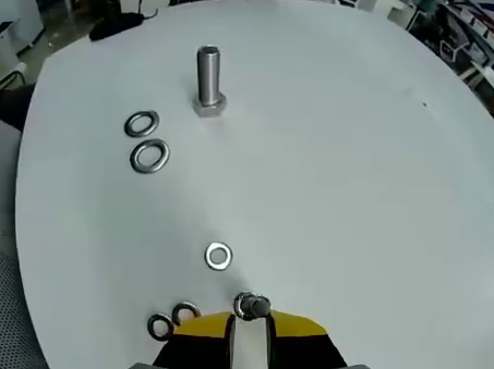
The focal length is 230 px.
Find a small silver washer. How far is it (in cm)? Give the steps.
Location: (215, 246)
Edges: (218, 242), (218, 270)
Size in the image = 270 − 242 = 28 px
Physical size ≈ 2.0 cm
Depth = focal length × physical size / size in the image = 230 × 2.0 / 28 = 16.4 cm
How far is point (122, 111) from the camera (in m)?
0.208
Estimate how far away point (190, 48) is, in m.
0.266
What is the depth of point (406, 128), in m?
0.245
